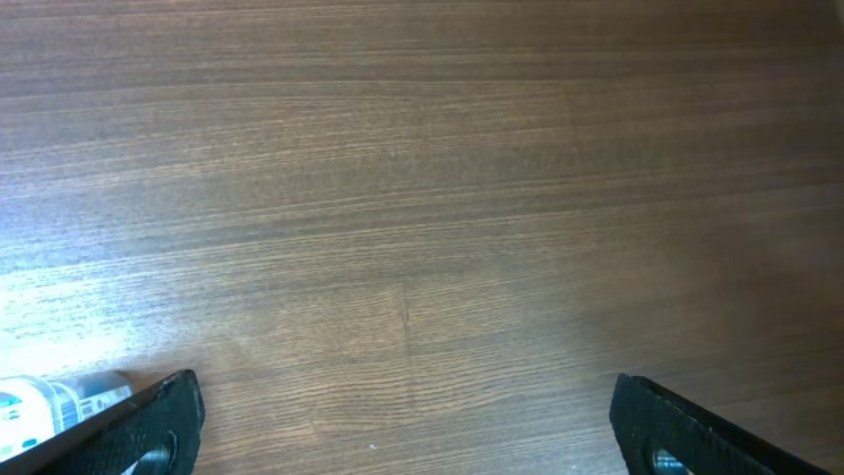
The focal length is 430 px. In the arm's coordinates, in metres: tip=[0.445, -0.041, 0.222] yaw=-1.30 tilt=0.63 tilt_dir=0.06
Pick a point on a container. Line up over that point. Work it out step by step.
Container: pixel (45, 404)
Going straight down, the gripper lands at: (372, 339)
Offset right in the image ≈ -0.177 m
Offset up in the image ≈ -0.032 m
Image right, in the arm's axes = (cos(yaw), sin(yaw)) = (cos(-1.30), sin(-1.30)) = (0.267, -0.964)
Image up, in the arm's axes = (-sin(yaw), cos(yaw)) = (0.964, 0.267)
Move = offset right * image right + offset up * image up = -0.177 * (0.267, -0.964) + (-0.032) * (0.964, 0.267) = (-0.078, 0.162) m
Goal = tip + move = (0.445, -0.041) + (-0.078, 0.162) = (0.367, 0.121) m
Length of the move = sqrt((-0.078)^2 + 0.162^2) = 0.180 m
Lined up before moving (within 0.02 m)? 0.180 >= 0.02, so no
